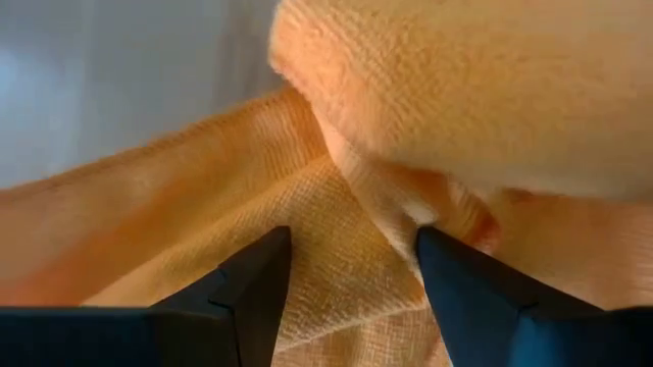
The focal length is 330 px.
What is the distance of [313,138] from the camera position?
0.113m

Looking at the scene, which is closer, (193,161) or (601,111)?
(601,111)

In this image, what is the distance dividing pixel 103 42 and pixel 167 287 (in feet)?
0.315

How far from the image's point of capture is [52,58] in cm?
12.4

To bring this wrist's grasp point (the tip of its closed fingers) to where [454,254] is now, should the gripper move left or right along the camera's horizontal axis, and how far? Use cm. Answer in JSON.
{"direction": "right", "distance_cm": 2.1}

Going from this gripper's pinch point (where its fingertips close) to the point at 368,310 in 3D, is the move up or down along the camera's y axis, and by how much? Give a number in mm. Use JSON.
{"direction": "down", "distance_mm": 19}

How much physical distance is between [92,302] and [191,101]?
75 millimetres

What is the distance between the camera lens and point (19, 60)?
0.406ft

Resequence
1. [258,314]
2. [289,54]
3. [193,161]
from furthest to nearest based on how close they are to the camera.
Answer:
[193,161], [289,54], [258,314]

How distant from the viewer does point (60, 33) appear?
124 mm

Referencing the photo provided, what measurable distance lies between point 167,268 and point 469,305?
0.087m

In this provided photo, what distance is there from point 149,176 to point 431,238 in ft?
0.300

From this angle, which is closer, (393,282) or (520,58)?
(520,58)

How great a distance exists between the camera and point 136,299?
0.330 feet

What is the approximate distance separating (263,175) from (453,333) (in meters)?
0.074

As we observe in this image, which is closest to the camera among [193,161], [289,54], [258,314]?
[258,314]

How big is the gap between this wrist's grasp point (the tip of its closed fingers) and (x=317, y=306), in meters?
0.024

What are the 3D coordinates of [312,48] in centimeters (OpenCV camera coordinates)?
(-0.4, -3.6, 8.7)

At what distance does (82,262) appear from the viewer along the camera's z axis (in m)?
0.108

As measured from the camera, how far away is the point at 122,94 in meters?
0.123

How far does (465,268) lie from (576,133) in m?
0.040

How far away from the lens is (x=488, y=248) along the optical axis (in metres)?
0.098

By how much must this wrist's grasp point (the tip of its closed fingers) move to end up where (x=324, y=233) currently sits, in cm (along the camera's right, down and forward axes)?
(-1.1, -0.4, -0.5)

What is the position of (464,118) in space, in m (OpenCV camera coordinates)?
(0.032, -0.016, 0.078)

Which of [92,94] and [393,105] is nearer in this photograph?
[393,105]

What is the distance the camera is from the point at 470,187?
94 mm

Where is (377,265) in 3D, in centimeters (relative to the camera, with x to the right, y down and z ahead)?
(1.5, 2.5, 10.3)
